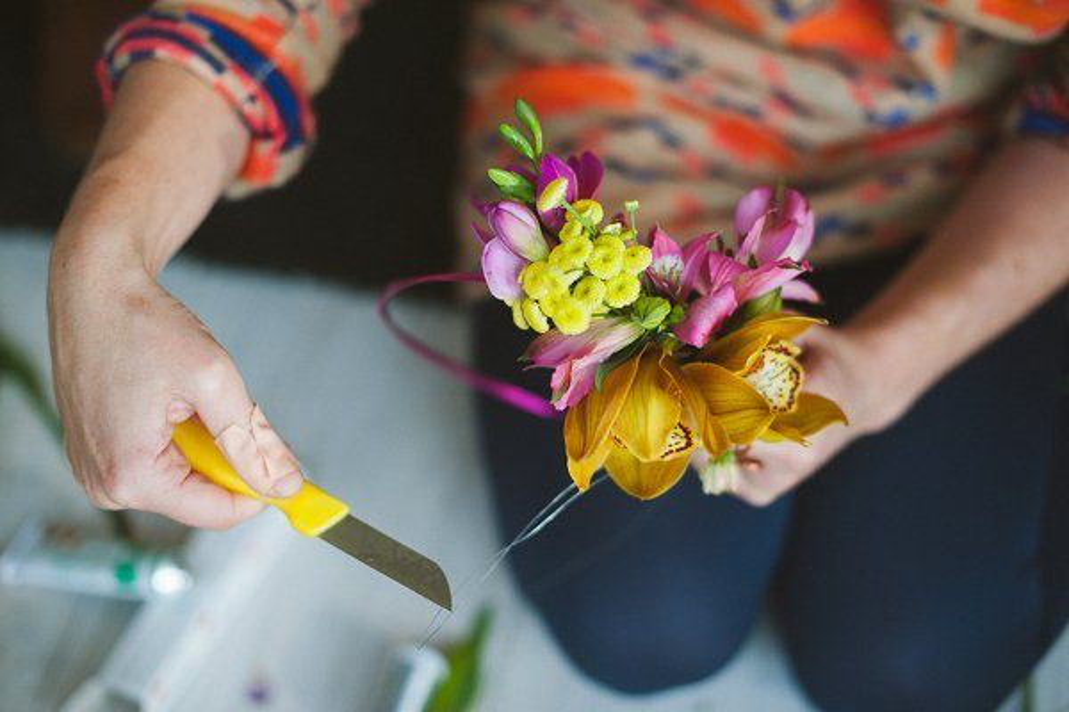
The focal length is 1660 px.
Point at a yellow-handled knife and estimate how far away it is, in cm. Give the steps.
Position in the image: (323, 518)
Endpoints: (173, 436), (451, 597)
Span in pixels = sqrt((451 - 173)**2 + (597 - 436)**2) = 321 px
Real span ~ 15.5 cm
Distance = focal length * real span / span in pixels = 1660 * 15.5 / 321 = 80.2 cm
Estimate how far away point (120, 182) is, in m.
0.89
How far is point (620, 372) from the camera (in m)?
0.73
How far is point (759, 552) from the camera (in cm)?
109.6
